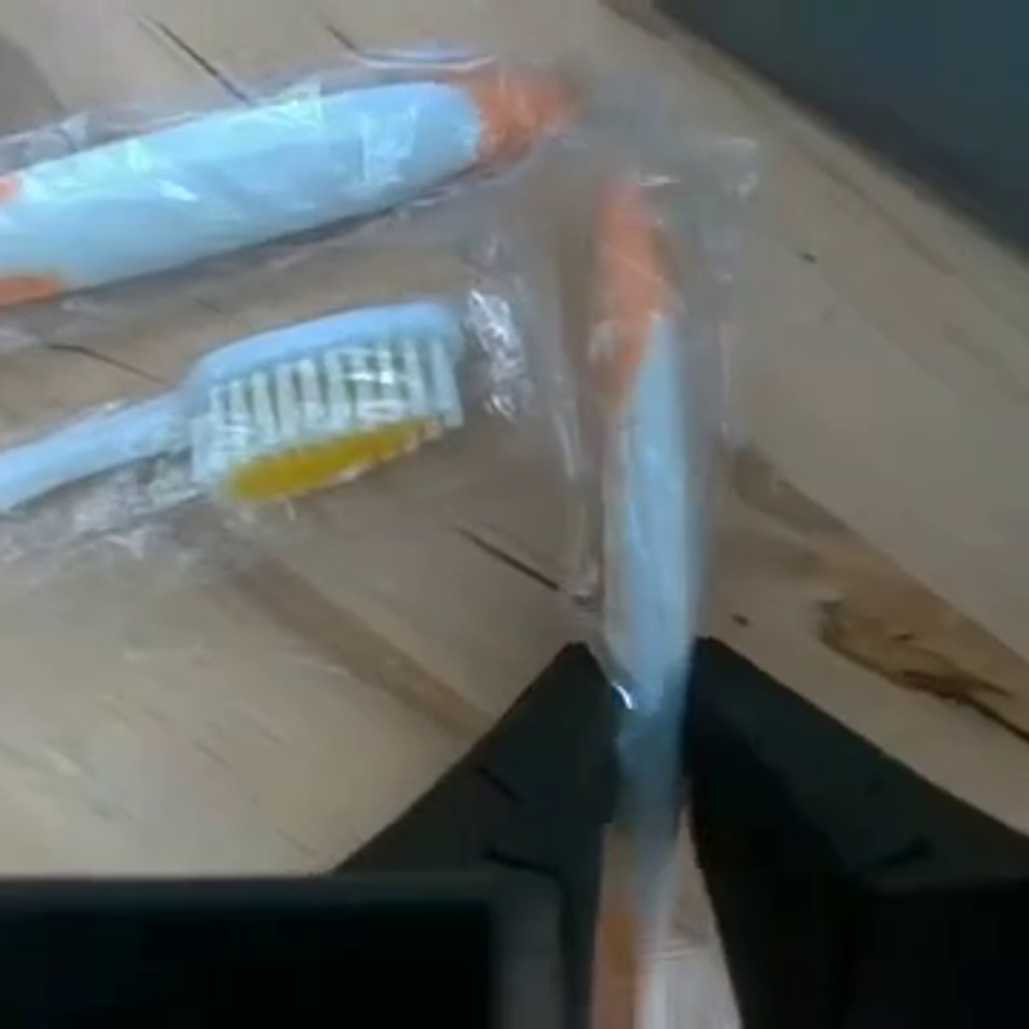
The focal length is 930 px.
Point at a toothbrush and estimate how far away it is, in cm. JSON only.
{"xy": [210, 187], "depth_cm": 10.1}
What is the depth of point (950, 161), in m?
0.103
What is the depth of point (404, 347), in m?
0.099
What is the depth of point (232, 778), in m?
0.109
